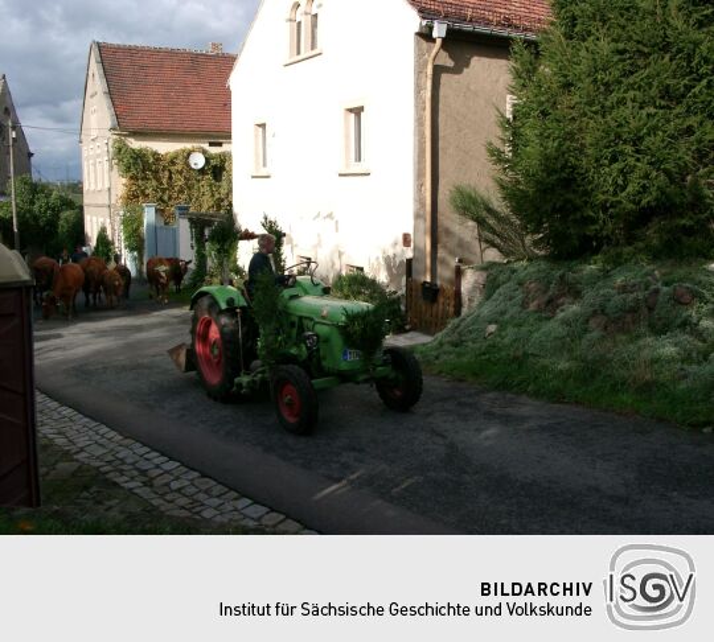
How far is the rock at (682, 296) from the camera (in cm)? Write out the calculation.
Edges: (672, 295), (694, 295)
True size ≈ 25.4 cm
Size in the image = 694 - 672 = 22 px
Focal length ≈ 820 px
Distance from the camera = focal length × true size / size in the image = 820 × 25.4 / 22 = 946.7 cm
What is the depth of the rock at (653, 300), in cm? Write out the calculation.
Edges: (658, 287), (648, 310)
True size ≈ 29.7 cm
Size in the image = √((658 - 648)² + (310 - 287)²) = 25 px
Distance from the camera = focal length × true size / size in the image = 820 × 29.7 / 25 = 974.2 cm
